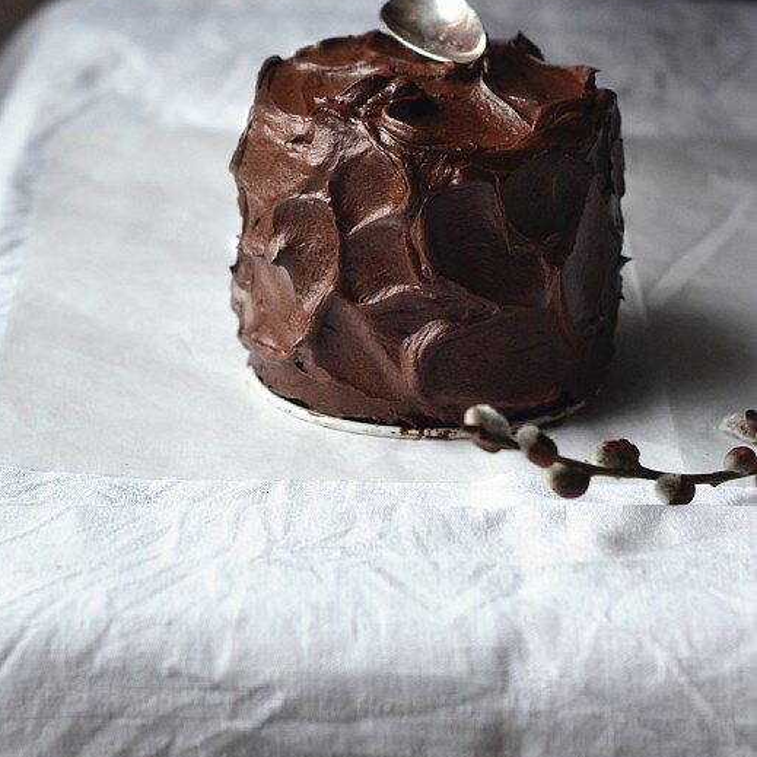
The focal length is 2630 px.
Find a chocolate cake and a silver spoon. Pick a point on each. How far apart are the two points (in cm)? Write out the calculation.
Chocolate cake: pixel (426, 231), depth: about 83.6 cm
Silver spoon: pixel (431, 16), depth: about 95.5 cm
Offset across the image: about 6.9 cm
Depth offset = 95.5 - 83.6 = 11.9 cm
Straight-line distance = sqrt(offset across the image^2 + depth offset^2) = sqrt(6.9^2 + 11.9^2) = 13.8 cm
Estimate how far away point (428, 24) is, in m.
0.953
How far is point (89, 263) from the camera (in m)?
0.953
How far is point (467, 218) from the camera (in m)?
0.838
